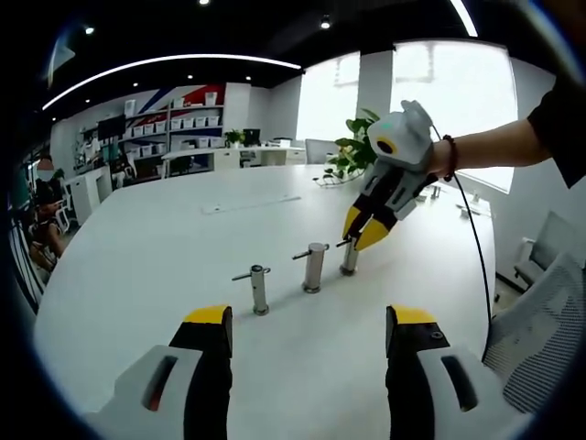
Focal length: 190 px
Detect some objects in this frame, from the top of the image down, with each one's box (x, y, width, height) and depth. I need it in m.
white storage bin: [205, 92, 12, 14]; 3.897 m
green potted plant: [322, 109, 58, 75]; 0.778 m
black monitor: [244, 128, 17, 19]; 3.507 m
green potted plant: [225, 129, 19, 19]; 3.047 m
white storage bin: [197, 137, 13, 11]; 4.245 m
white storage bin: [210, 137, 15, 11]; 4.439 m
gray mesh chair: [305, 139, 34, 25]; 1.733 m
white desk: [162, 146, 144, 33]; 2.696 m

